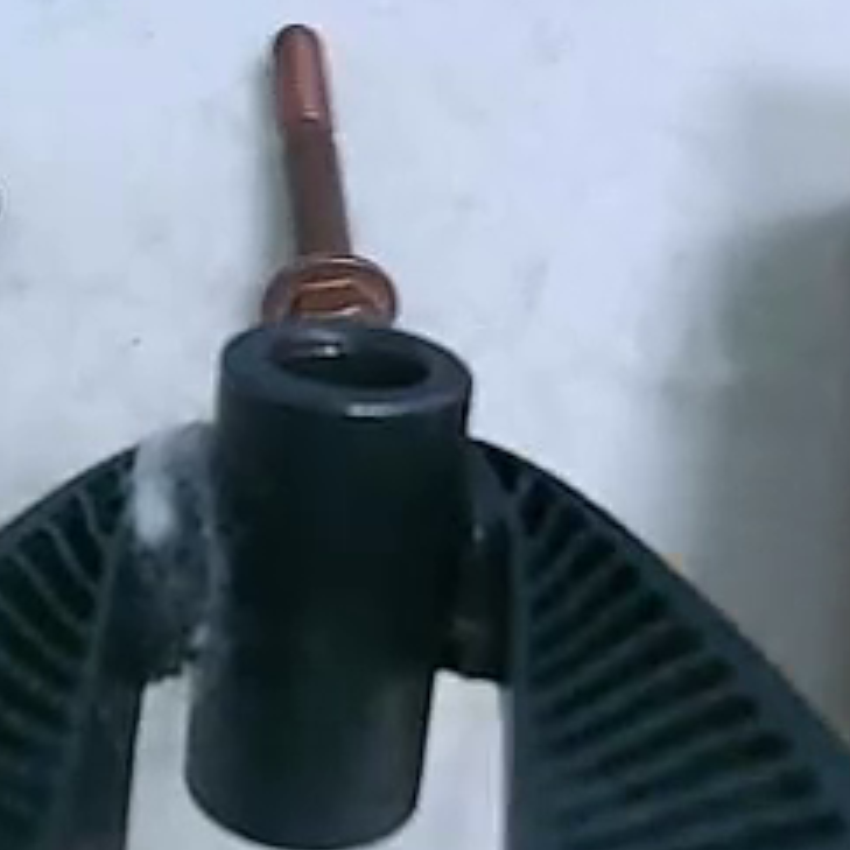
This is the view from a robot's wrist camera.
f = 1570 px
[request] Please, the length of the short black cylindrical metal sleeve at (x=341, y=425)? Give it in metres. Roughly is fine.
[reply] 0.04
